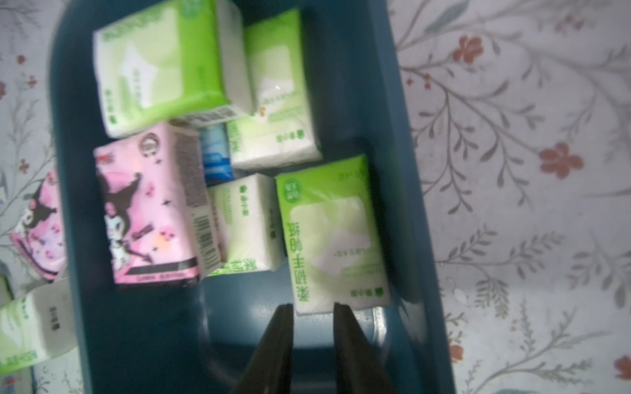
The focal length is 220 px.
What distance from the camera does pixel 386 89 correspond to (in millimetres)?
76

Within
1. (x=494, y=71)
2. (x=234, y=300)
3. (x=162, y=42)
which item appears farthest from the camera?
(x=234, y=300)

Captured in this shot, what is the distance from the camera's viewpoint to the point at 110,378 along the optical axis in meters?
0.113

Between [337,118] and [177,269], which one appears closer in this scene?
[177,269]

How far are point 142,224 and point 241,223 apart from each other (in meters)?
0.045

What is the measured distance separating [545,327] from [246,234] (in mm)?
171

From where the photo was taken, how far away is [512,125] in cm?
12.3

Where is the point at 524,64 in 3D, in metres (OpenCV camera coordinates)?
(0.118, -0.066, 0.122)

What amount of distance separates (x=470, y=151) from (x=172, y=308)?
0.207m

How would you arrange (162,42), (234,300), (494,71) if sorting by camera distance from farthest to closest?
(234,300)
(494,71)
(162,42)

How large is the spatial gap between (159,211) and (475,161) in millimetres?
168

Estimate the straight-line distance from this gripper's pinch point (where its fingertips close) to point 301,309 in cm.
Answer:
2.4

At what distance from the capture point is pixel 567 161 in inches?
4.65

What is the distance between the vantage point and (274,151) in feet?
0.390

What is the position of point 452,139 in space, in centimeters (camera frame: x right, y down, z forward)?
(8.3, -2.9, 13.0)

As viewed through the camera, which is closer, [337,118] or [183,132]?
[183,132]

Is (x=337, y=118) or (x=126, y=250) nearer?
(x=126, y=250)

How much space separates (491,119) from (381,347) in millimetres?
141

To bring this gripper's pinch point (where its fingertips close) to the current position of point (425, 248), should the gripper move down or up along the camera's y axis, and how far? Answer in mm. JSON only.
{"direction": "up", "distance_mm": 34}

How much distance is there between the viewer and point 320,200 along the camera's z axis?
0.113 meters

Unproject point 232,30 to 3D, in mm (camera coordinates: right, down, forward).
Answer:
(-39, -74, 107)

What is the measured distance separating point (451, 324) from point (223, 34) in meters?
0.188

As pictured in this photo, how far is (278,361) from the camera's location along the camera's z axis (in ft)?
0.211

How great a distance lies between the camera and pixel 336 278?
4.39 inches

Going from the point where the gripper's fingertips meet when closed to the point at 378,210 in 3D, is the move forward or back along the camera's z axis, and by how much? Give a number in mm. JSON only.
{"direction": "forward", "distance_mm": 26}

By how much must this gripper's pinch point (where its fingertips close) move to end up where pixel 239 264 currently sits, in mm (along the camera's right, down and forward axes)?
(-41, -13, 29)

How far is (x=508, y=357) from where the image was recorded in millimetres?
124
